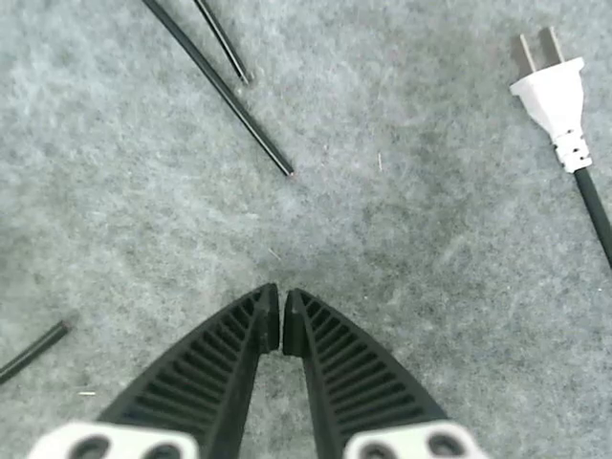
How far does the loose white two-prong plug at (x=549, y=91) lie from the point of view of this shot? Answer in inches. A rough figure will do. 6 in
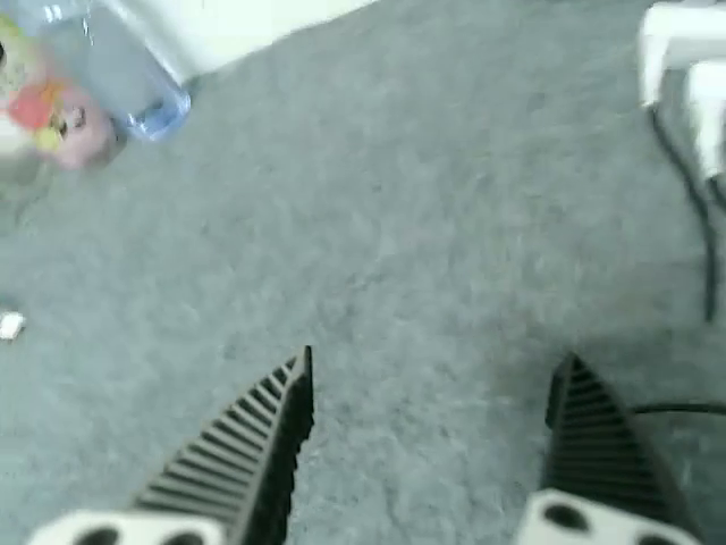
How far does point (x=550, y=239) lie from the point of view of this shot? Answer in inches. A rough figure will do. 12 in
